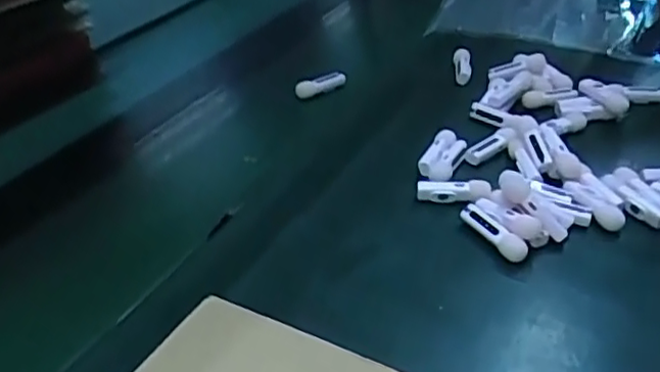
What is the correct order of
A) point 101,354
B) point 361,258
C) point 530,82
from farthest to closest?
1. point 530,82
2. point 361,258
3. point 101,354

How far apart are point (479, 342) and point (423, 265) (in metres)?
0.079

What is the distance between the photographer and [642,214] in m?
0.540

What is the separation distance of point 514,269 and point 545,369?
0.096 meters

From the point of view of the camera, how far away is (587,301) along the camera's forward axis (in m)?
0.485

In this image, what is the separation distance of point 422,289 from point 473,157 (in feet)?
0.605

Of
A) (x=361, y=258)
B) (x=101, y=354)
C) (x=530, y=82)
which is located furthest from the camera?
(x=530, y=82)

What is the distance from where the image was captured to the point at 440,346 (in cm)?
43.5

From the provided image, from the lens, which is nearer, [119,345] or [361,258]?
[119,345]

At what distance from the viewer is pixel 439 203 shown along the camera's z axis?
567 mm

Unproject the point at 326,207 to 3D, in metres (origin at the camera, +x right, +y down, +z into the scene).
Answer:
(-0.003, 0.018, 0.535)

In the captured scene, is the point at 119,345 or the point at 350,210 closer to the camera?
the point at 119,345

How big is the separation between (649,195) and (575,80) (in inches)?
7.91

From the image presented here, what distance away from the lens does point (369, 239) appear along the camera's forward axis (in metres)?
0.515

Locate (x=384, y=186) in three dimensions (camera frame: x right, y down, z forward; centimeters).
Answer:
(4.8, 0.0, 56.9)

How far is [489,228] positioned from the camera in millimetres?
525

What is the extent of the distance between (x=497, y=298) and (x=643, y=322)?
106mm

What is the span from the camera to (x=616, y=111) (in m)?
0.667

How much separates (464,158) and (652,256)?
18.3 centimetres

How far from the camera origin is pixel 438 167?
0.595m

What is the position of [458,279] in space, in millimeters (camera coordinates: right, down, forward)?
(98, 72, 493)

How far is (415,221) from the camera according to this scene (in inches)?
21.65
